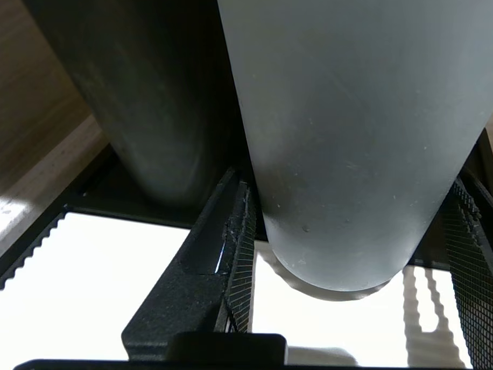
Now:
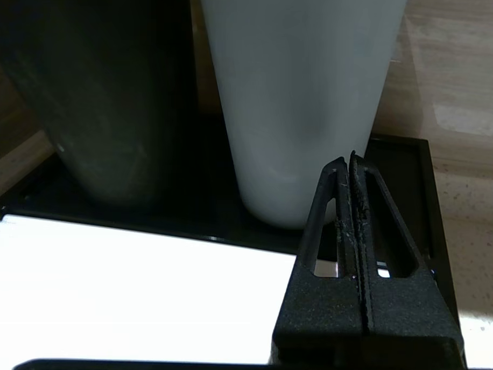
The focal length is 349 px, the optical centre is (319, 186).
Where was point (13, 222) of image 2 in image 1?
[74, 220]
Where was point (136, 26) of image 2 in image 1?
[202, 20]
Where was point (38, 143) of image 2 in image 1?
[85, 133]
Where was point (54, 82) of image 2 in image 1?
[119, 84]
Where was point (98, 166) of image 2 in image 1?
[158, 166]
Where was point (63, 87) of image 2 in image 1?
[127, 89]
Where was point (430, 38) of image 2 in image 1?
out of view
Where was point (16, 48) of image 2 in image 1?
[82, 50]
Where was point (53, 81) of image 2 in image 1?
[117, 83]
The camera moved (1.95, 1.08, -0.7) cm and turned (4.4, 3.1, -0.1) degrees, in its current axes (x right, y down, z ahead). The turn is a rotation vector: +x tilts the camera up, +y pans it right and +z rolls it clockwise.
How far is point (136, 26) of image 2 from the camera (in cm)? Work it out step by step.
Match in image 1: (202, 20)
Lens distortion: small
Corrected for the turn = (202, 20) rotated by (-4.4, -3.1, 0.1) degrees = (185, 49)
Parallax in x = 185 - 136 = 49 px
Pixels from centre = 185 - 319 = -134 px
Depth = (focal length × move right - pixels from centre × move ahead) / parallax = (349 × 1.95 - (-134) × (-0.7)) / 49 = (680.55 - 93.8) / 49 = 586.75 / 49 = 12.0 cm
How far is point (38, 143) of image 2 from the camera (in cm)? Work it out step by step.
Match in image 1: (85, 133)
Lens distortion: small
Corrected for the turn = (85, 133) rotated by (-4.4, -3.1, 0.1) degrees = (59, 158)
Parallax in x = 59 - 38 = 21 px
Pixels from centre = 59 - 319 = -260 px
Depth = (focal length × move right - pixels from centre × move ahead) / parallax = (349 × 1.95 - (-260) × (-0.7)) / 21 = (680.55 - 182) / 21 = 498.55 / 21 = 23.7 cm
